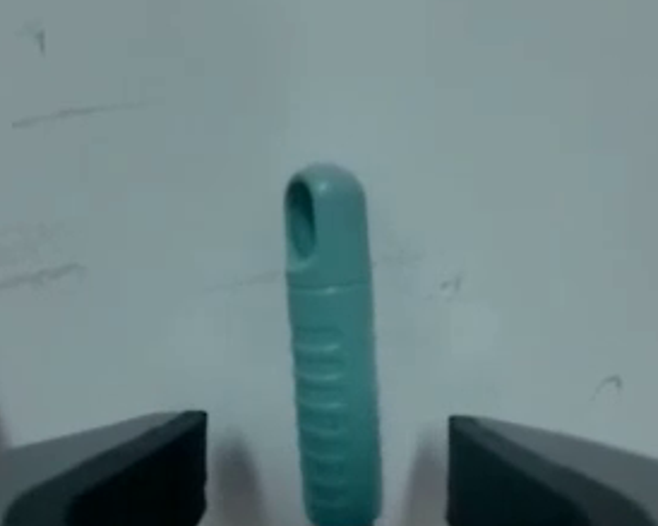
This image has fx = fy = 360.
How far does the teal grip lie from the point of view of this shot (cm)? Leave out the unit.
9.0

